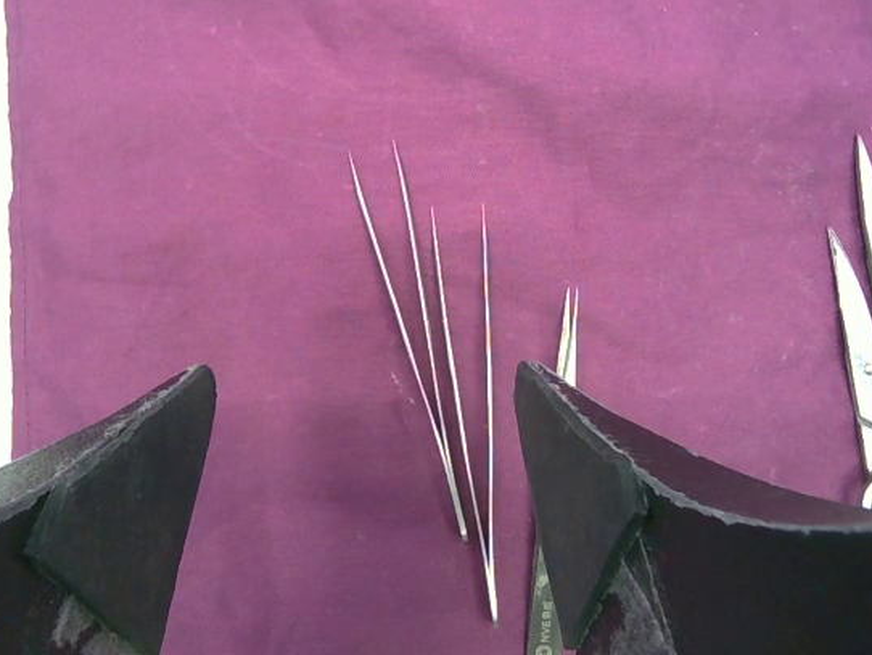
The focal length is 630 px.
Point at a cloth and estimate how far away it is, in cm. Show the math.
Pixel: (641, 68)
Edge pixels: (13, 268), (829, 268)
Span in pixels = 829 - 13 = 816 px
Actual span ≈ 27.7 cm
Depth = focal length · actual span / span in pixels = 630 · 27.7 / 816 = 21.4 cm
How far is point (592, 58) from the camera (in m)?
0.22
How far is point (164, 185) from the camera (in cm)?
21.6
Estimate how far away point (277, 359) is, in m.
0.21
